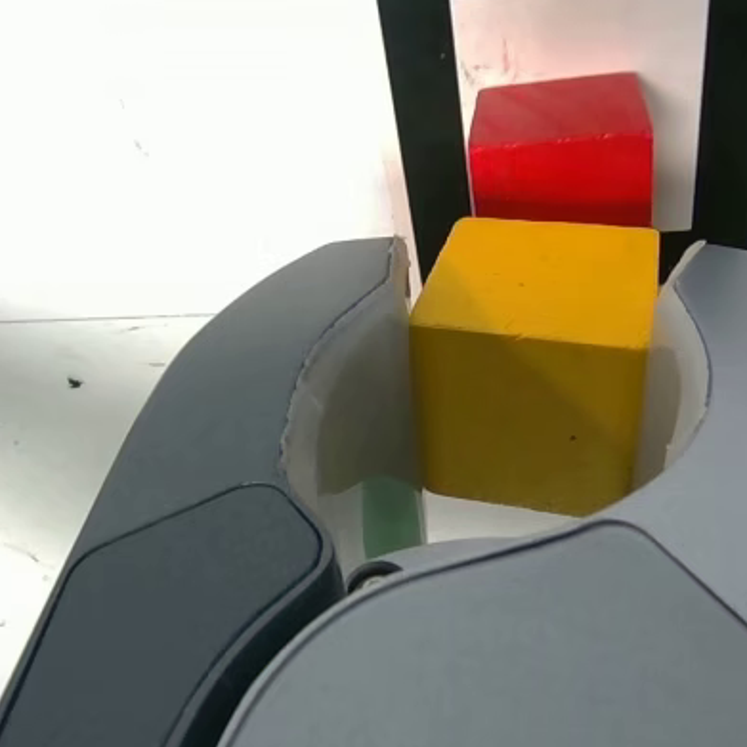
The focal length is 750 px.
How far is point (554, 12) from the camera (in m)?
0.18
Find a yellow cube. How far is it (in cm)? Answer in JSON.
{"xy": [530, 321], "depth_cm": 12.0}
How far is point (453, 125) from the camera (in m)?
0.20
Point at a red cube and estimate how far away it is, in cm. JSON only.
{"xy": [558, 149], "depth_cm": 16.3}
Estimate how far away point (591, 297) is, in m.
0.12
